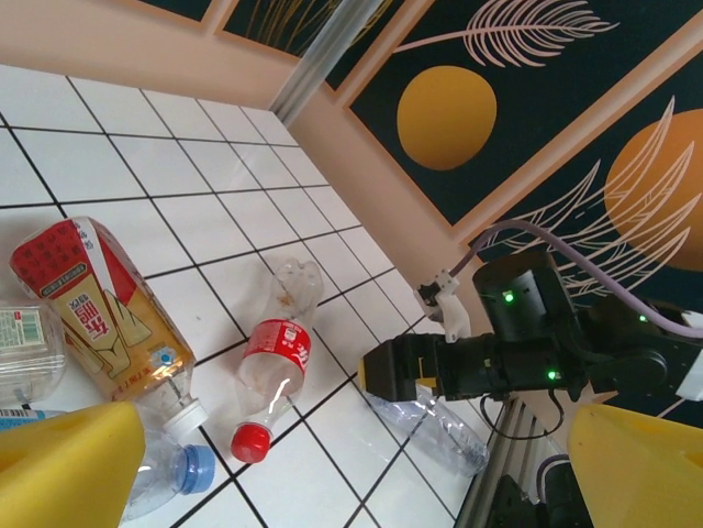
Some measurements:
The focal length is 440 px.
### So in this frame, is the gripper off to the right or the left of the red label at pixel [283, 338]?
right

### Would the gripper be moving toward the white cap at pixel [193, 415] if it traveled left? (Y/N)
Y

